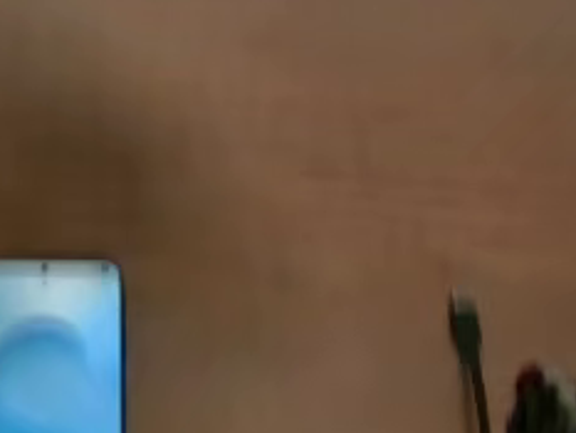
The extra depth of the spot at pixel x=176, y=147 over the spot at pixel x=139, y=429 is 6.5 cm.
In camera coordinates, the spot at pixel x=325, y=216 has a depth of 42.9 cm.
As the crow flies, the spot at pixel x=184, y=246 to the spot at pixel x=372, y=241 is 9.8 cm.
